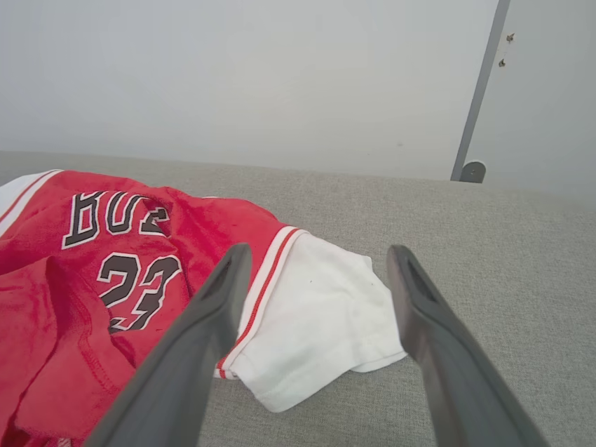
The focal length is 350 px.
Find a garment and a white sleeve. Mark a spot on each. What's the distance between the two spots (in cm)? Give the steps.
Garment: pixel (21, 347), depth ≈ 21.6 cm
White sleeve: pixel (326, 335), depth ≈ 23.1 cm
Difference in the image plane ≈ 19.6 cm
Depth difference = 23.1 - 21.6 = 1.5 cm
Distance = √(difference in the image plane² + depth difference²) = √(19.6² + 1.5²) = 19.7 cm
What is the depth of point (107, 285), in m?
0.282
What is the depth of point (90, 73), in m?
0.600
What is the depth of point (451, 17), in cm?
48.4
